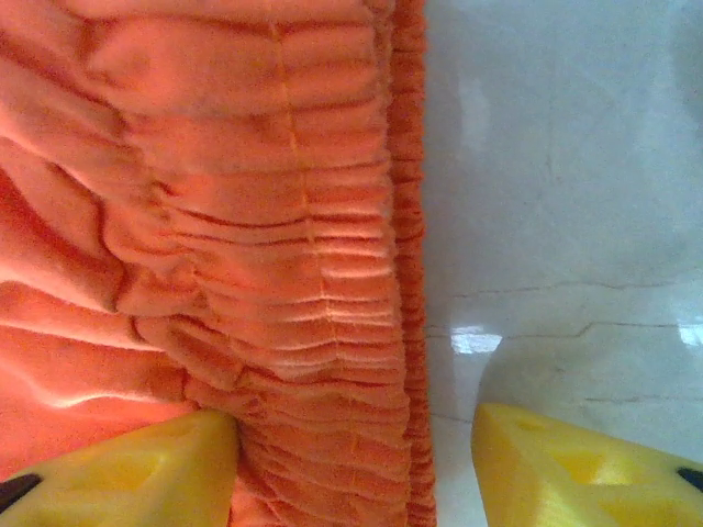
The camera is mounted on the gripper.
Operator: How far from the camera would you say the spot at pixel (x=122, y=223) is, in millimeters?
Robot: 76 millimeters
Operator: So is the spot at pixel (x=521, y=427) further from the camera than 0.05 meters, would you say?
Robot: Yes
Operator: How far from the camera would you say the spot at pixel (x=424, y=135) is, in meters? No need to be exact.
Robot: 0.08 meters
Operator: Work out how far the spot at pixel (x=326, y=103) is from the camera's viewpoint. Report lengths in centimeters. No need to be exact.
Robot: 6 centimeters
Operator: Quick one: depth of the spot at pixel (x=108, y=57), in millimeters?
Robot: 62 millimeters
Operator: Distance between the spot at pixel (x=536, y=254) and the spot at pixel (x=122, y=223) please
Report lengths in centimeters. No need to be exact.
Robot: 7 centimeters
